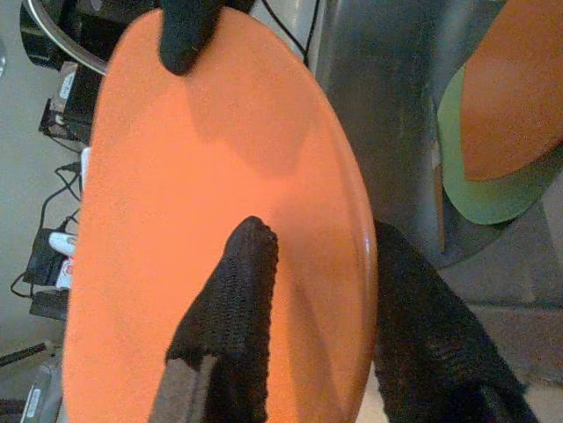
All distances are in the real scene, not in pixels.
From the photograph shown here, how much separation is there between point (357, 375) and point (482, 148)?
0.304 meters

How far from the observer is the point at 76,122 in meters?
0.574

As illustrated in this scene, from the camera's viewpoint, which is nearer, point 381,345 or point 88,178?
point 381,345

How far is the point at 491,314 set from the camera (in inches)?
4.86

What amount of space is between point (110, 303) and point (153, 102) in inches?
4.48

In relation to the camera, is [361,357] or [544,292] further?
[544,292]

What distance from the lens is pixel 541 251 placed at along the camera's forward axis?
11.0 cm

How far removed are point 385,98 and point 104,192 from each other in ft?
1.220

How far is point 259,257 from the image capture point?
80 mm

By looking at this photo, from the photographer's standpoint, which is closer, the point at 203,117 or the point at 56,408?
the point at 203,117

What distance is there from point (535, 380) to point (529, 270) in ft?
0.106

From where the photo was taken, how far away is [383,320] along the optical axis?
7.4 centimetres

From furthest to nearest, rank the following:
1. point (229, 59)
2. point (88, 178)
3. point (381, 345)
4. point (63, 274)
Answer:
point (63, 274)
point (88, 178)
point (229, 59)
point (381, 345)

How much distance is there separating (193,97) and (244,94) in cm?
3.7

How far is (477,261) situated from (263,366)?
4.09 inches

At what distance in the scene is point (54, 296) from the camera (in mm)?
490

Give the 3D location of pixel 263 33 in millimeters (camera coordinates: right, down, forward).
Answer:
(-7, -57, 111)

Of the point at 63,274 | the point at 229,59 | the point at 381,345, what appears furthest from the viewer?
the point at 63,274

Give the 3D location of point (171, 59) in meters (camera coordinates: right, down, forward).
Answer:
(-0.045, -0.063, 0.140)

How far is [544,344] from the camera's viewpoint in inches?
4.05

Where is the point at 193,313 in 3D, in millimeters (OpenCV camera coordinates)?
(-17, 18, 67)

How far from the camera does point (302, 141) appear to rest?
100 millimetres

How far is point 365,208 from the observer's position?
78mm
